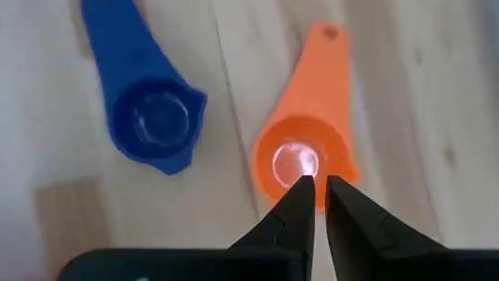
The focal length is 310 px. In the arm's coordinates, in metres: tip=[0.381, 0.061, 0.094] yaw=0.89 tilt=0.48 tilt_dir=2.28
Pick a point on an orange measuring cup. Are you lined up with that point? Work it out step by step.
Orange measuring cup: at (302, 146)
Going straight down, the gripper lands at: (295, 181)
Gap right in the image ≈ 0.002 m
Gap up in the image ≈ 0.023 m
Image right, in the arm's axes = (cos(yaw), sin(yaw)) = (cos(0.89), sin(0.89)) = (0.629, 0.777)
Image up, in the arm's axes = (-sin(yaw), cos(yaw)) = (-0.777, 0.629)
Move = gap right * image right + gap up * image up = 0.002 * (0.629, 0.777) + 0.023 * (-0.777, 0.629) = (-0.017, 0.016) m
Goal = tip + move = (0.381, 0.061) + (-0.017, 0.016) = (0.364, 0.077) m
Distance to move = sqrt((-0.017)^2 + 0.016^2) = 0.023 m
Lined up (within 0.02 m)? 0.023 >= 0.02, so no
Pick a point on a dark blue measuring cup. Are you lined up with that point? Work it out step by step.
Dark blue measuring cup: at (155, 106)
Going straight down, the gripper lands at: (295, 181)
Gap right in the image ≈ -0.089 m
Gap up in the image ≈ 0.046 m
Image right, in the arm's axes = (cos(yaw), sin(yaw)) = (cos(0.89), sin(0.89)) = (0.629, 0.777)
Image up, in the arm's axes = (-sin(yaw), cos(yaw)) = (-0.777, 0.629)
Move = gap right * image right + gap up * image up = -0.089 * (0.629, 0.777) + 0.046 * (-0.777, 0.629) = (-0.092, -0.040) m
Goal = tip + move = (0.381, 0.061) + (-0.092, -0.040) = (0.289, 0.021) m
Distance to move = sqrt((-0.092)^2 + (-0.040)^2) = 0.100 m
Lined up (within 0.02 m)? 0.100 >= 0.02, so no
